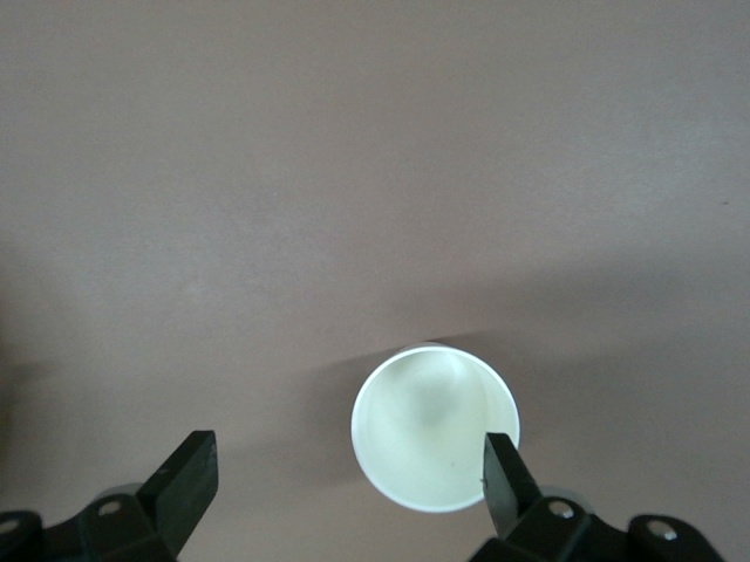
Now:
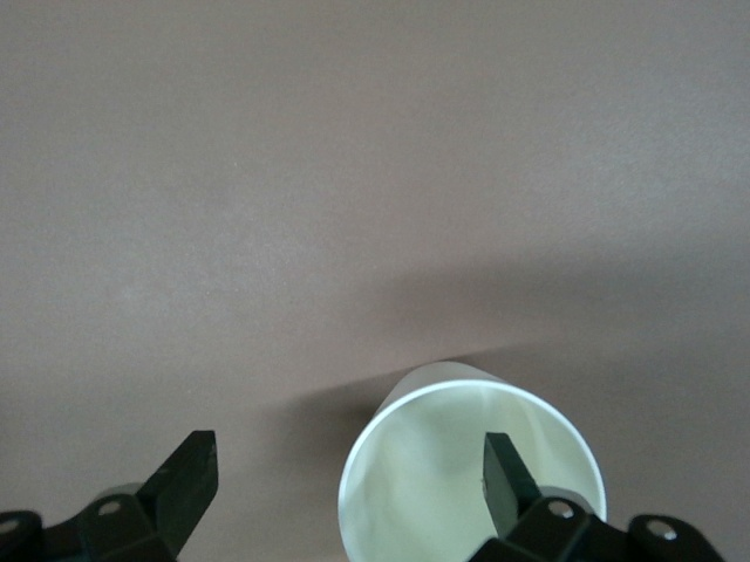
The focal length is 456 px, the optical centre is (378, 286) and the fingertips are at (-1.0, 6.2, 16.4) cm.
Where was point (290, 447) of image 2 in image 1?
[309, 405]
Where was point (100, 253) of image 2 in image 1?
[173, 257]
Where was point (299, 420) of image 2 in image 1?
[317, 385]
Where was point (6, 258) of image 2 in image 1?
[102, 260]
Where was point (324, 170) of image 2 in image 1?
[341, 199]
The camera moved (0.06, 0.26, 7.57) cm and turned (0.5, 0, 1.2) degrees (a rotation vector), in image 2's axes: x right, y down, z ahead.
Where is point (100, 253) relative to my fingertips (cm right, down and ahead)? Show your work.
In image 1: (173, 257)
Lens distortion: small
Without the rotation = (173, 257) rotated by (-0.5, 0, -1.2) degrees = (173, 265)
Shift in x = 173 - 100 = 73 px
Pixels from centre = 173 - 378 = -205 px
Depth = (focal length · move right - pixels from centre · move ahead) / shift = (456 · 0.06 - (-205) · 7.57) / 73 = (27.36 - (-1551.85)) / 73 = 1579.21 / 73 = 21.6 cm
Right of the camera = (x - centre x) · depth / focal length = (100 - 378) · 21.6 / 456 = -13.2 cm
Down from the camera = (y - centre y) · depth / focal length = (253 - 286) · 21.6 / 456 = -1.6 cm
Offset = (right, down, depth) - fingertips = (-13.2, -1.6, 21.6) - (-1.0, 6.2, 16.4) = (-12.2, -7.8, 5.2) cm
Between the fingers? no
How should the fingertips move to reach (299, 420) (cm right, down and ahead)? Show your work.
In image 1: (317, 385)
Lens distortion: small
Without the rotation = (317, 385) rotated by (-0.5, 0, -1.2) degrees = (319, 390)
Shift in y = 390 - 420 = -30 px
Pixels from centre = 390 - 286 = 104 px
Depth = (focal length · move down - pixels from centre · move ahead) / shift = (456 · 0.26 - 104 · 7.57) / (-30) = (118.56 - 787.28) / (-30) = -668.72 / (-30) = 22.3 cm
Right of the camera = (x - centre x) · depth / focal length = (299 - 378) · 22.3 / 456 = -3.9 cm
Down from the camera = (y - centre y) · depth / focal length = (420 - 286) · 22.3 / 456 = 6.6 cm
Offset = (right, down, depth) - fingertips = (-3.9, 6.6, 22.3) - (-1.0, 6.2, 16.4) = (-2.9, 0.4, 5.9) cm
Between the fingers? no
